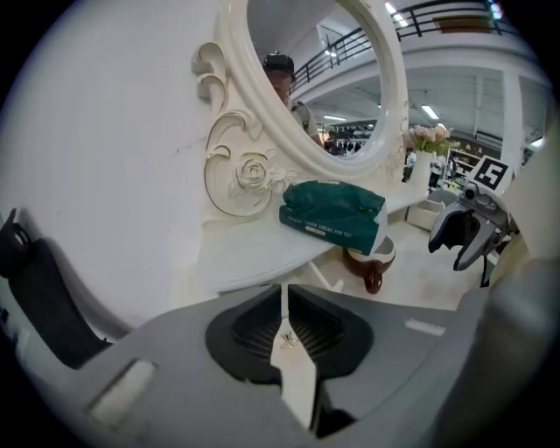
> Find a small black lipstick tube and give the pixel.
no small black lipstick tube in this image
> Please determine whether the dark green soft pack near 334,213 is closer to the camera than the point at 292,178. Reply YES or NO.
YES
